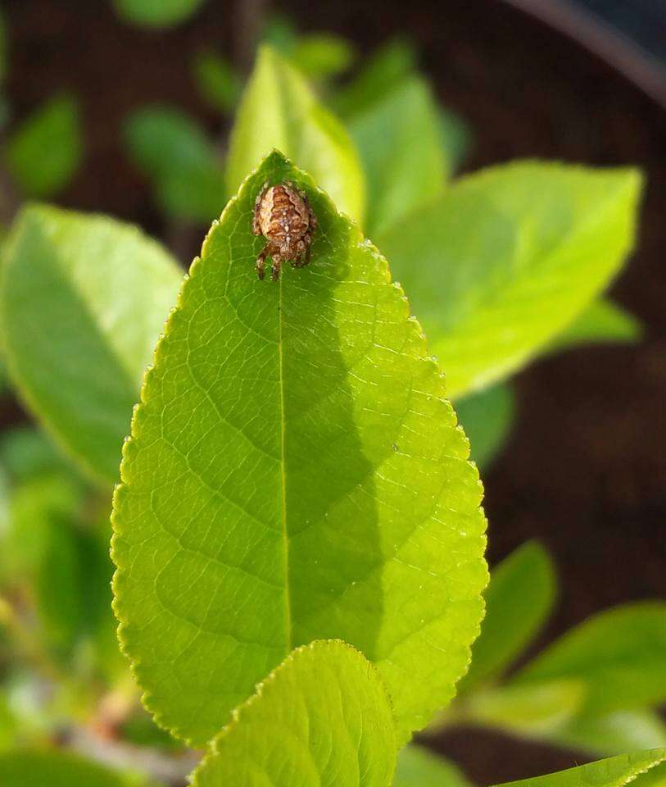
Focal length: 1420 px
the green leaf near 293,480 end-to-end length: 4.7 cm
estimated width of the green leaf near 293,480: 3.0 cm
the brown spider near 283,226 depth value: 11.3 cm
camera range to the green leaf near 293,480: 12.0 cm
